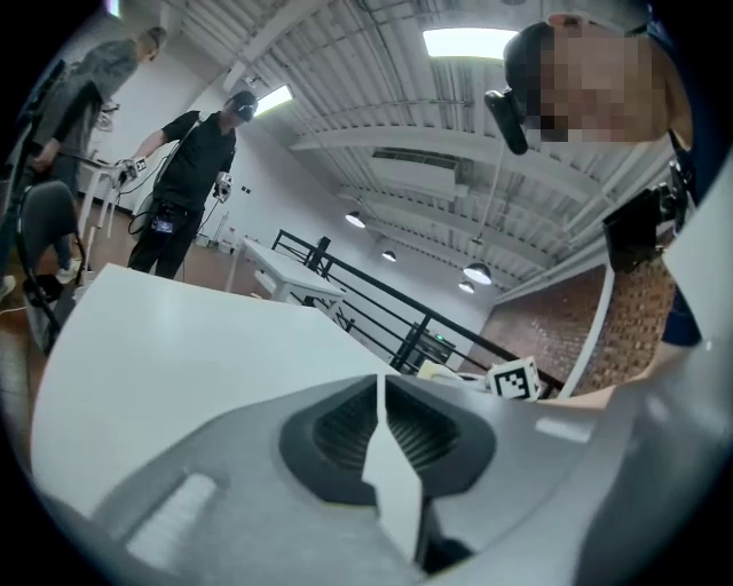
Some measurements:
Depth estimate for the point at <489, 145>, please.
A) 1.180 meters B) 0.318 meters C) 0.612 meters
A
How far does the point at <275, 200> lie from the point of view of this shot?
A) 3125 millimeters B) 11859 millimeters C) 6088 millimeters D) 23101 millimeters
A
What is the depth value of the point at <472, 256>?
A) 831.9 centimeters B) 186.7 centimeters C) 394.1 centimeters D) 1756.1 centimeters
C
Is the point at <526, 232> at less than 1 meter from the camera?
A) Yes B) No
B
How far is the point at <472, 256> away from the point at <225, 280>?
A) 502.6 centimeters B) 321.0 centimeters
A
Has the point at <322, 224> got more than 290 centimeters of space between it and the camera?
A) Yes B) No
A
